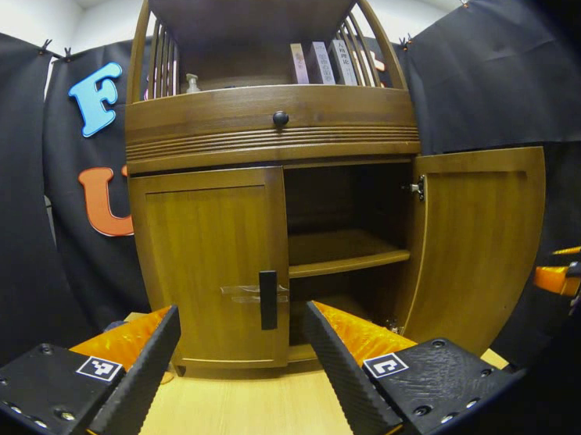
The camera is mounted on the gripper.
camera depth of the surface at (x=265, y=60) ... 70.9 cm
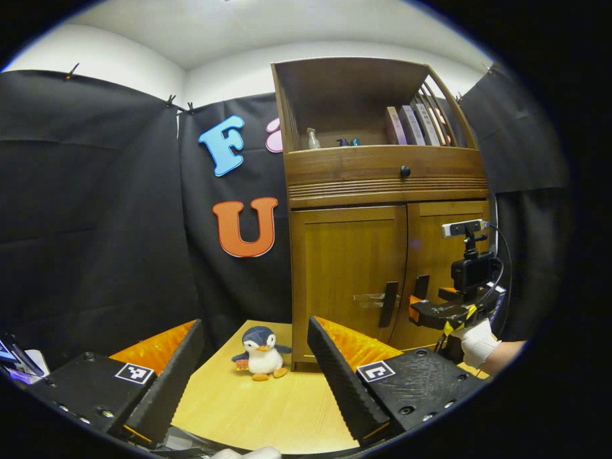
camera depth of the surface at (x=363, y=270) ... 49.7 cm
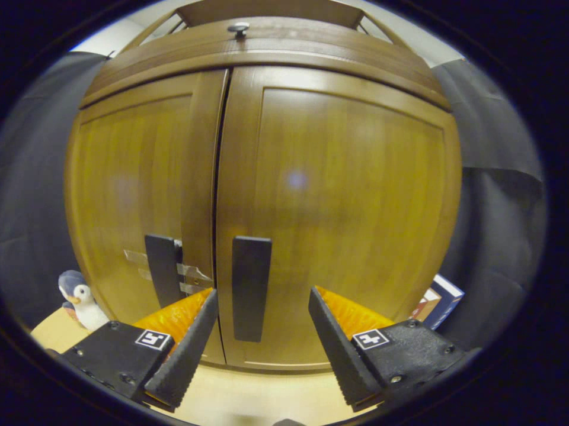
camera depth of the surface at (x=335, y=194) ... 16.2 cm
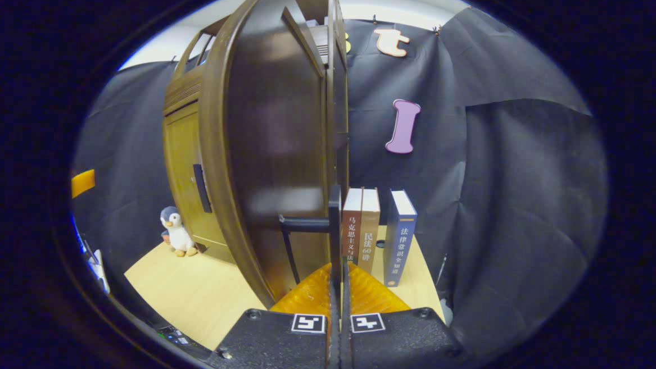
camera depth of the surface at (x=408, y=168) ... 84.1 cm
